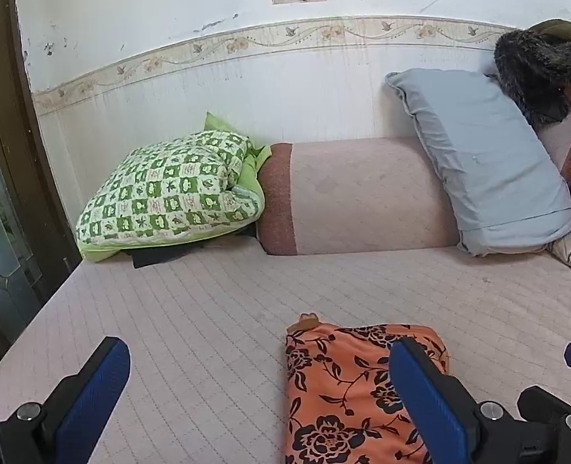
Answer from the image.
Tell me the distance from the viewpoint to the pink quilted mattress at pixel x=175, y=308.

64.0 cm

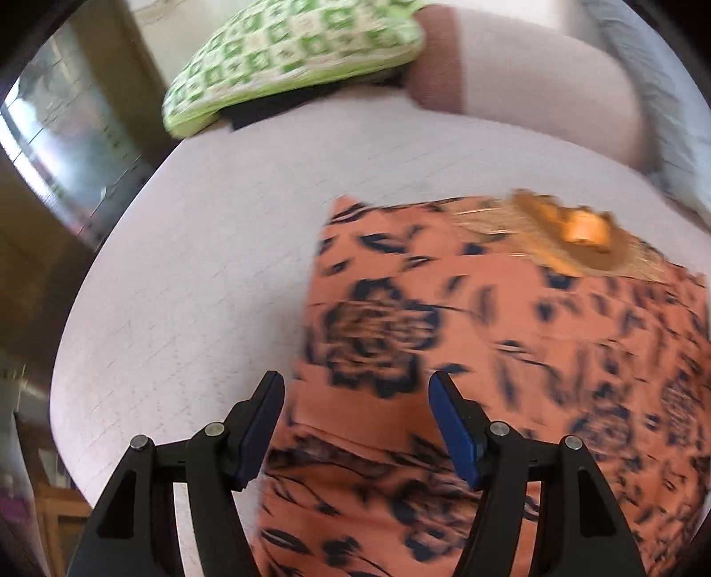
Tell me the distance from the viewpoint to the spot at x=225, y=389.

14.7 cm

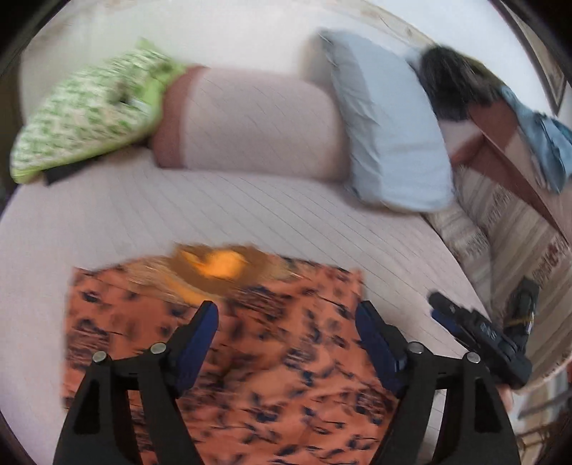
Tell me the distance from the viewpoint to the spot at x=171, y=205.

31.1 cm

